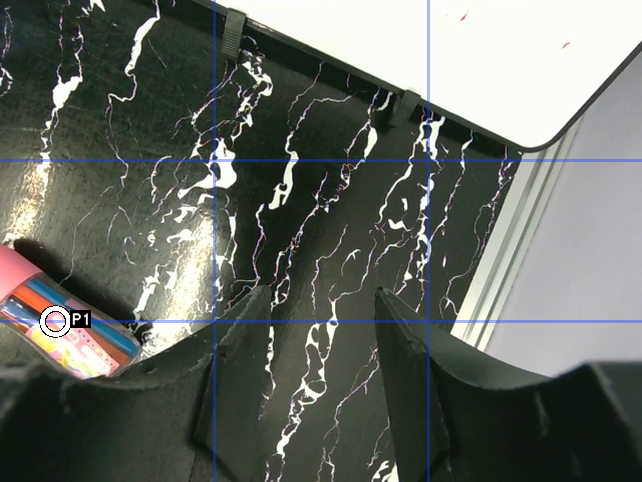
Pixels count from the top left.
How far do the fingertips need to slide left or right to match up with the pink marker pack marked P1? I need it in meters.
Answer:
left 0.188
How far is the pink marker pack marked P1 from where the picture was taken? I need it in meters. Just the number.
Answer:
0.274
